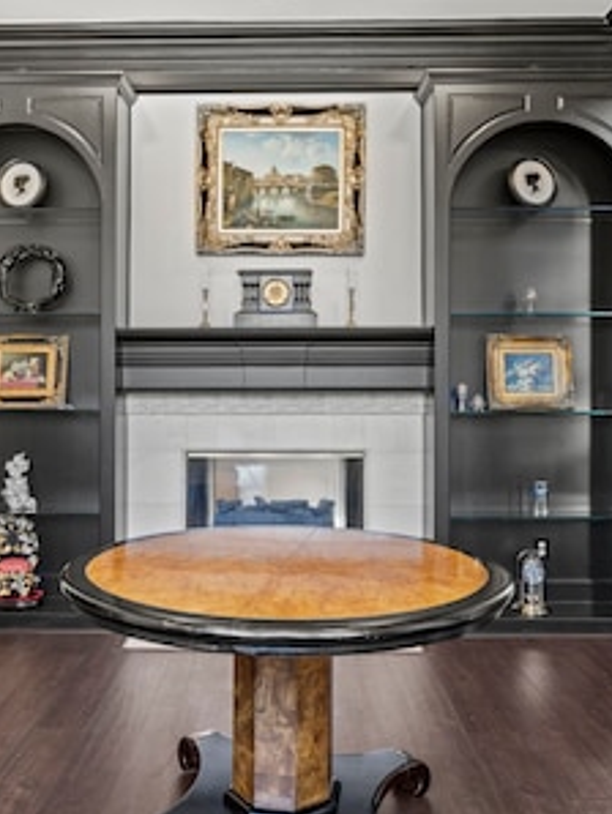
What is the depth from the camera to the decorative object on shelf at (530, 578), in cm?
420.7
